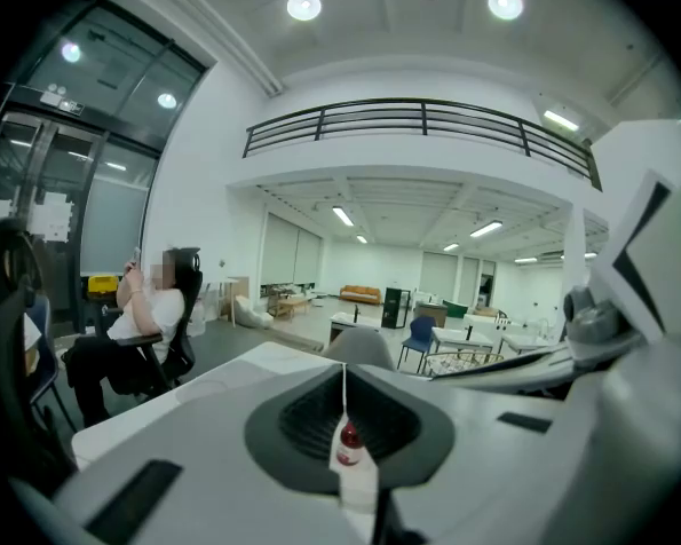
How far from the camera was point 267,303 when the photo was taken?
12.686ft

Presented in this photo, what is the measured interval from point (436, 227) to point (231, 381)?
448.5 centimetres

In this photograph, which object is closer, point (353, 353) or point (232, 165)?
point (353, 353)

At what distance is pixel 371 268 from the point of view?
5533 mm

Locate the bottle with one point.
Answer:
[349, 437]

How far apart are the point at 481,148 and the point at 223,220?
3.835 m

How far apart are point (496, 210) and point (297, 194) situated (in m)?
3.935

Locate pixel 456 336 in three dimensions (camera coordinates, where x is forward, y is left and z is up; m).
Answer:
(1.637, -1.295, -0.705)

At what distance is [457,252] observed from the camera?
15.838ft

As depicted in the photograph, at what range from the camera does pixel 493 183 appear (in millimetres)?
1498

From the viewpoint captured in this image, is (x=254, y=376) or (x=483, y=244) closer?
(x=254, y=376)

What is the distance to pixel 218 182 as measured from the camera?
2342mm

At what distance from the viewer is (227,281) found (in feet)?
7.122

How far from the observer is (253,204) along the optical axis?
3182mm

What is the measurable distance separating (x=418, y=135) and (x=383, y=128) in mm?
557

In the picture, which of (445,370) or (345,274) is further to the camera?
(345,274)

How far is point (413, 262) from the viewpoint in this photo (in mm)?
5127

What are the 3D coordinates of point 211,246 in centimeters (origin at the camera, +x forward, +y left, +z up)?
(245.0, 211.2, 43.9)
